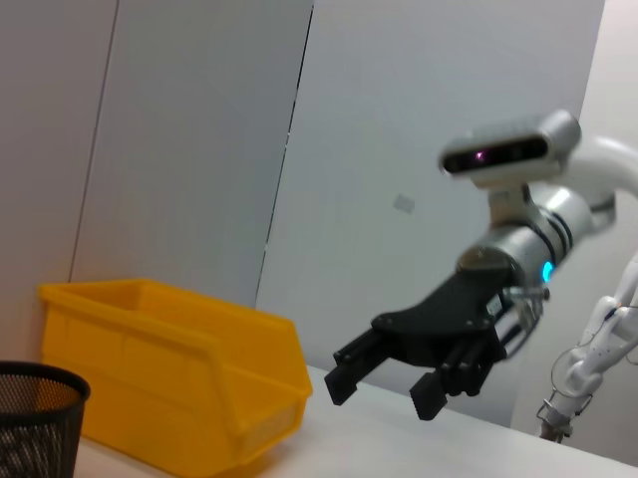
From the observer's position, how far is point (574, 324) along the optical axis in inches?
84.11

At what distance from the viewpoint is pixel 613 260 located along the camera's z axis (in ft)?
6.914

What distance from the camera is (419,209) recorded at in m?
0.864

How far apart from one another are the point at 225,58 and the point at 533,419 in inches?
74.93

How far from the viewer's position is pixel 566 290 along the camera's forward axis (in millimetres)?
2146

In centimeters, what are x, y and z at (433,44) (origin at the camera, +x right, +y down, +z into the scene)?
(16.9, -27.8, 85.7)

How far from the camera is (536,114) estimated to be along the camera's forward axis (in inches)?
32.23

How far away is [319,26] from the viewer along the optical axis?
90.8cm

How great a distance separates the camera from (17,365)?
1.243 feet

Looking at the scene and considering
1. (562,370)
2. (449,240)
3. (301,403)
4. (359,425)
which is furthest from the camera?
(562,370)

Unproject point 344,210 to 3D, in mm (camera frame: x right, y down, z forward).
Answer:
(48, -47, 898)

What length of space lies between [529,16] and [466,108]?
0.142 meters

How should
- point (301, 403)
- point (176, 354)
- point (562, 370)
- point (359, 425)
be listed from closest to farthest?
point (176, 354) < point (301, 403) < point (359, 425) < point (562, 370)

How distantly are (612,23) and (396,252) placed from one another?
1382 mm

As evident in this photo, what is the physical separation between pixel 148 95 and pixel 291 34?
1.072 feet

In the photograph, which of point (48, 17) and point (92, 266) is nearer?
point (48, 17)

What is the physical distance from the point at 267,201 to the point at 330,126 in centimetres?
14.6

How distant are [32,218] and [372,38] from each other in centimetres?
56.4

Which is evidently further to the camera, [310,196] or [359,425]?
[310,196]

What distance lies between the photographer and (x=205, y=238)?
76.5 centimetres

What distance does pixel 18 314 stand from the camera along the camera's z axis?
514mm

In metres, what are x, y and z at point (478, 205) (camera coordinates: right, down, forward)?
(0.228, -0.050, 0.839)

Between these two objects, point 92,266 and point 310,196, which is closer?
point 92,266
